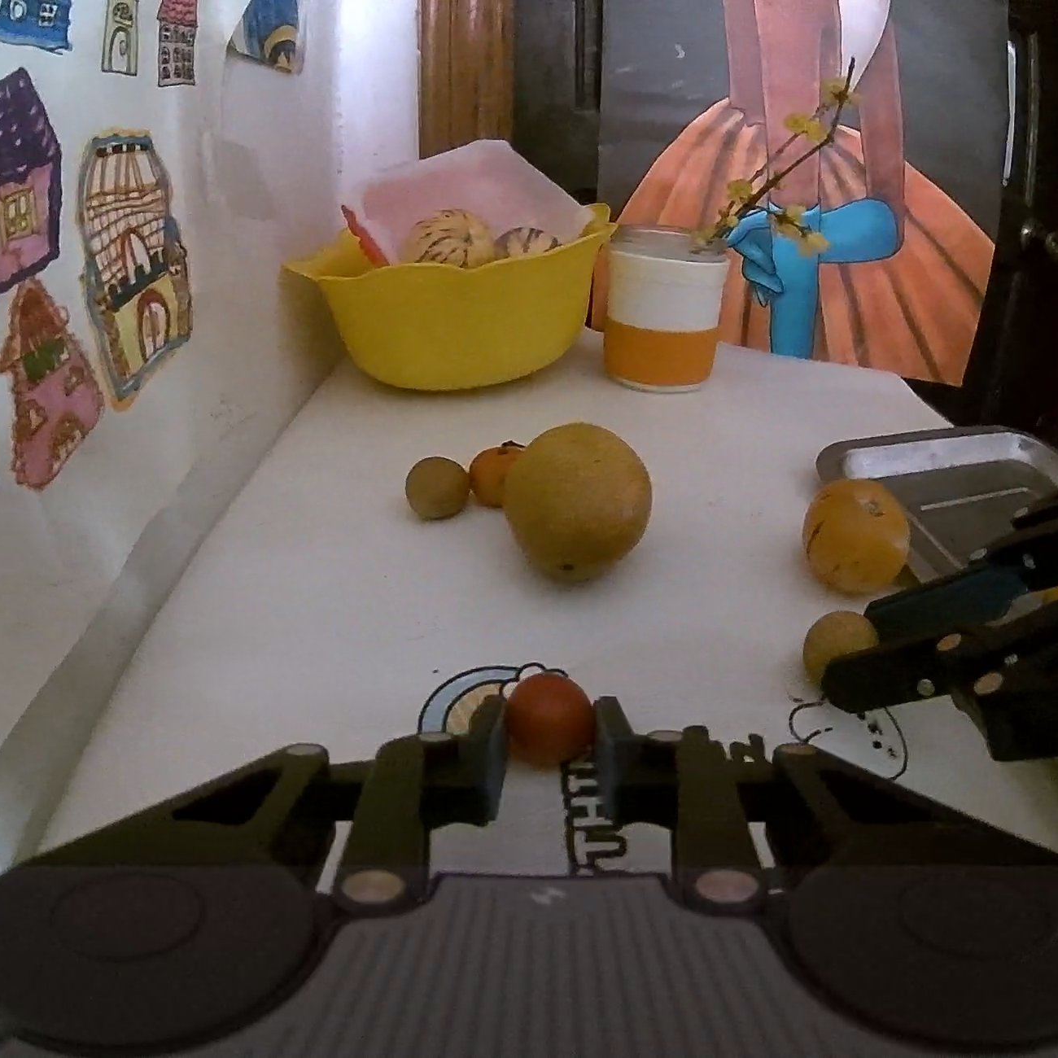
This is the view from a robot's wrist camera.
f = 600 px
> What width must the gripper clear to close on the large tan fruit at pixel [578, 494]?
roughly 2.2 inches
